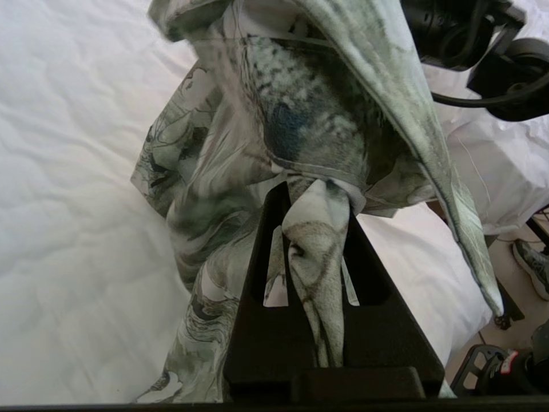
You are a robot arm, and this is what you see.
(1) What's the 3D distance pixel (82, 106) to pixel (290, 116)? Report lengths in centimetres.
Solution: About 46.8cm
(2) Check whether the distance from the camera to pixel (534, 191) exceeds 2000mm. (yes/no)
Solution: No
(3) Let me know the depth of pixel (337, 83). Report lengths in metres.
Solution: About 0.120m
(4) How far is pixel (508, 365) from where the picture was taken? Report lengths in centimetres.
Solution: About 54.7cm
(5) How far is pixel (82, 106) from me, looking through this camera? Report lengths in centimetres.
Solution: About 49.2cm
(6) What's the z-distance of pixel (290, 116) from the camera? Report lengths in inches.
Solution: About 4.6in
